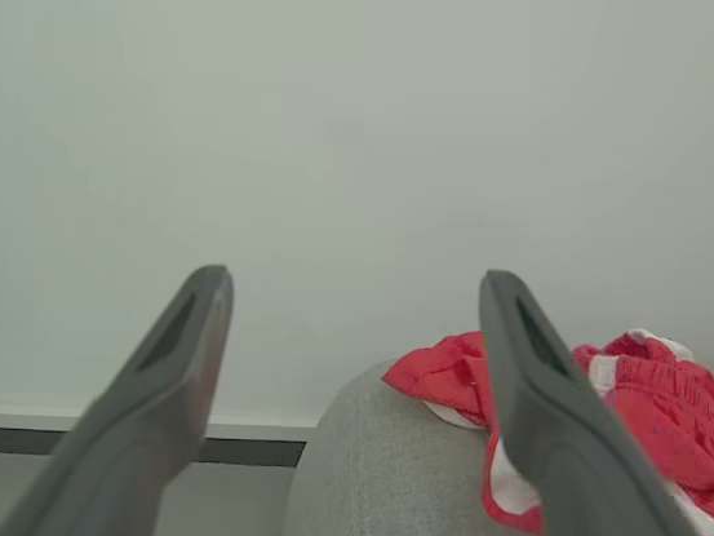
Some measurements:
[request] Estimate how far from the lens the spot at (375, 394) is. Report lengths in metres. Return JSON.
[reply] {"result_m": 0.440}
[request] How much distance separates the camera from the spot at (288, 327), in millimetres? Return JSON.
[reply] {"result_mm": 729}
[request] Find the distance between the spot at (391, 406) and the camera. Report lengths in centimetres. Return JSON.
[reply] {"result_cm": 42.0}
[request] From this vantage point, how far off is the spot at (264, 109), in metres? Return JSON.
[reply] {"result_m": 0.615}
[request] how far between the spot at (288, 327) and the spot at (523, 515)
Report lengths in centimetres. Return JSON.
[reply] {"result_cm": 48.6}
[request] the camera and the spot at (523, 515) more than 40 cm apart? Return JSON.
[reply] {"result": false}
